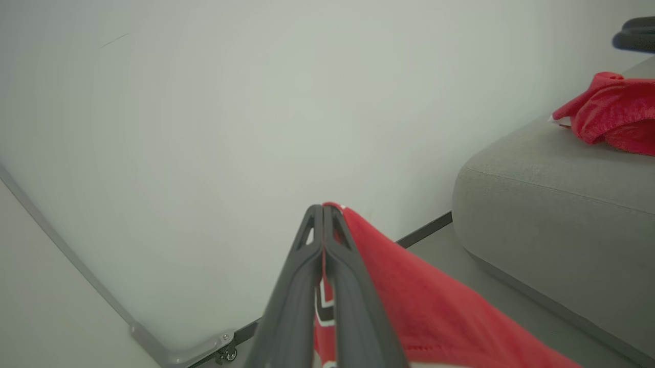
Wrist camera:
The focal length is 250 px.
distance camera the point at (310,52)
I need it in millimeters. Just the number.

641

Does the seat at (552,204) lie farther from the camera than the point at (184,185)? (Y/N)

N

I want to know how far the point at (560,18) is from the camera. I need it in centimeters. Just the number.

83.4

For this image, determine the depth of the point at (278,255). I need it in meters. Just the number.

0.776

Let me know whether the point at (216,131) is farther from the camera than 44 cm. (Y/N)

Y

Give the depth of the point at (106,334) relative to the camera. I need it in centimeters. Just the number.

57.8

